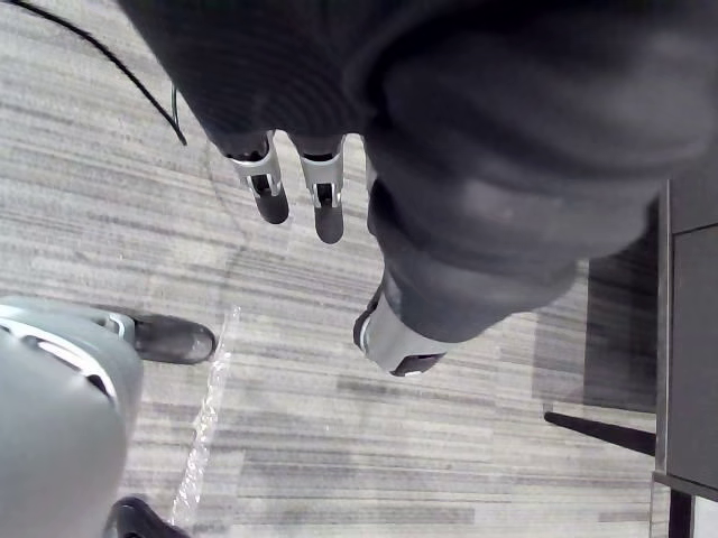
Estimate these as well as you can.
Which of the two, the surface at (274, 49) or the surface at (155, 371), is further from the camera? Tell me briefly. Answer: The farther one is the surface at (155, 371).
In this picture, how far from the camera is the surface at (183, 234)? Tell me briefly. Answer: Somewhere near 54.6 centimetres.
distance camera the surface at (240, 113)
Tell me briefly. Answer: Estimated at 8.8 centimetres.
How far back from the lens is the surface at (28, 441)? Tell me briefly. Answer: Depth: 17.9 centimetres.
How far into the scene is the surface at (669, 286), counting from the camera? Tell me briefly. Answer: 55.8 centimetres.
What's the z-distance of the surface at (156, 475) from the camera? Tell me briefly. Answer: Somewhere near 50.4 centimetres.
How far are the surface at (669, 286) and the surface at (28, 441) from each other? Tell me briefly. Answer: I get 78.4 centimetres.
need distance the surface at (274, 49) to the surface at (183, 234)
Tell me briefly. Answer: roughly 55.8 centimetres
